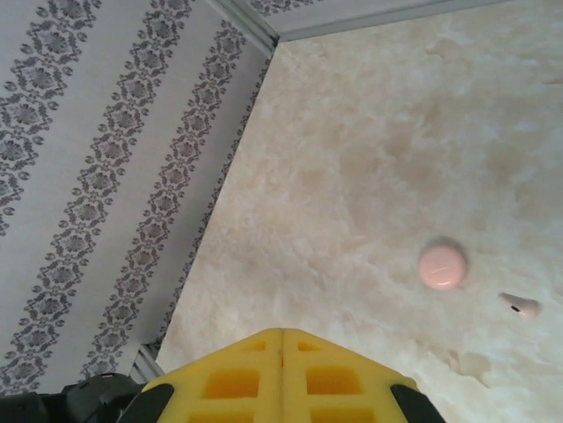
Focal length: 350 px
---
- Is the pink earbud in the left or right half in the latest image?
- right
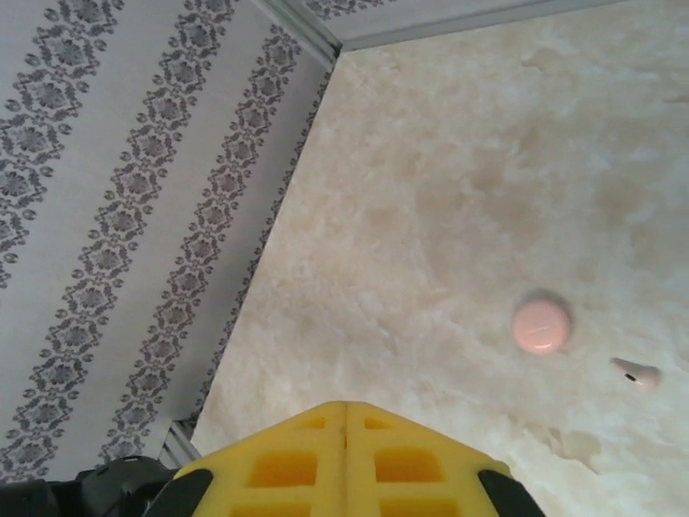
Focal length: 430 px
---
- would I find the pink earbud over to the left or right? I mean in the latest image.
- right
